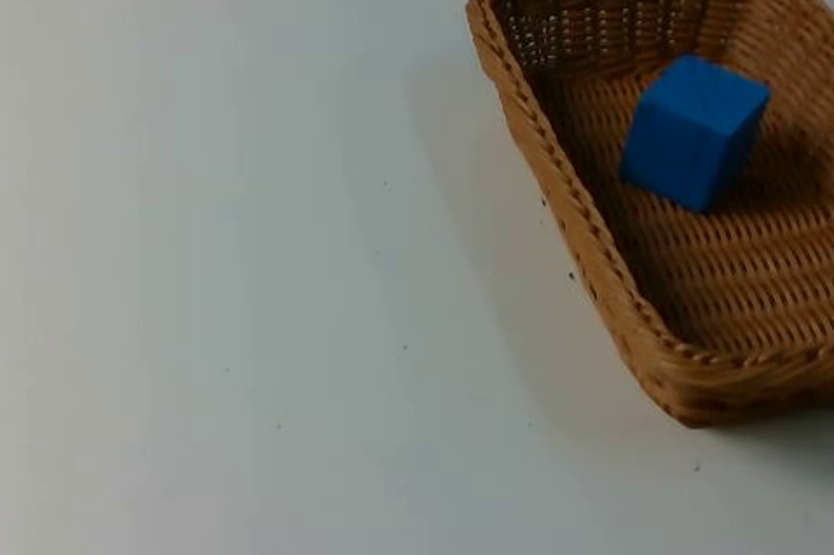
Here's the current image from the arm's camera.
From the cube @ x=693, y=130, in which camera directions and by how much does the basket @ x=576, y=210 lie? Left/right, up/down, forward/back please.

6.7 cm left, 4.5 cm down and 4.6 cm back

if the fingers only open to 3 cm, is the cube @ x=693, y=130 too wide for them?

Yes

